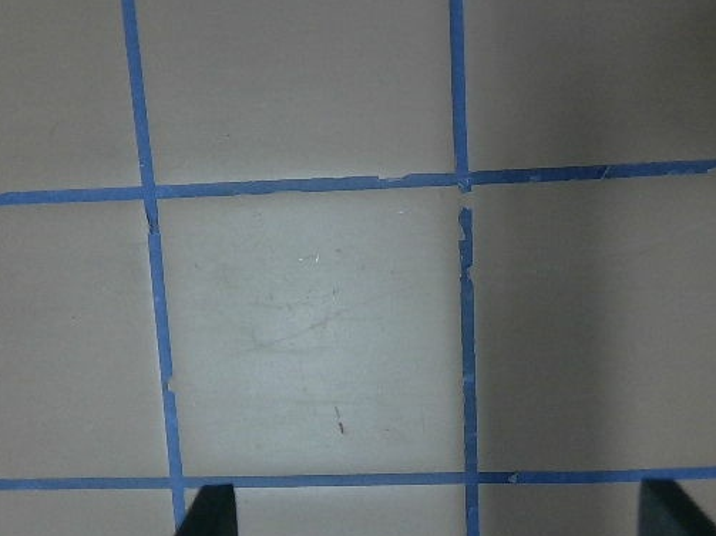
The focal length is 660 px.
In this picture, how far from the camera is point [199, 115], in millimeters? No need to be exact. 492 mm
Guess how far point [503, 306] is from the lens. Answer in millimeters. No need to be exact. 496 mm
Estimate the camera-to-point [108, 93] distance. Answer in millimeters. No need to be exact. 495 mm
